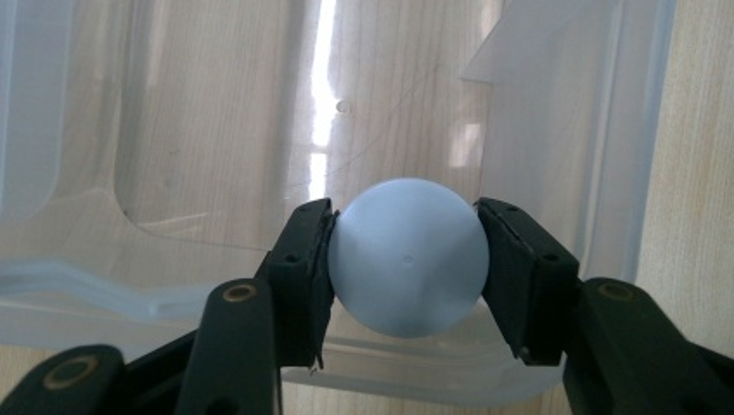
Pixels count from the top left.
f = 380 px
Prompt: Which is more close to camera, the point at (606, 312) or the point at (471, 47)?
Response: Pretty sure it's the point at (606, 312).

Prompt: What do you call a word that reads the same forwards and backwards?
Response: It is called a palindrome.

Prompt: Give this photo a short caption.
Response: Gripper holding a pale blue ball

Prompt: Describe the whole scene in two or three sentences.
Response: Two black gripper fingers hold a smooth, round, pale blue object between them. Below is a transparent plastic container resting on a light wood-grain surface. Bright reflections of light show in the container.

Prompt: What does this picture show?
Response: A black robotic gripper holds a round, pale blue object over a clear plastic container.

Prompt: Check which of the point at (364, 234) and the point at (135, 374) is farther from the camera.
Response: It's the point at (364, 234).

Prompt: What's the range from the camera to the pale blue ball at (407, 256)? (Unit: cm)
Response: Around 8.4 centimeters.

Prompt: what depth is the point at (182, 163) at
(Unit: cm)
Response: Maybe 18.2 centimeters.

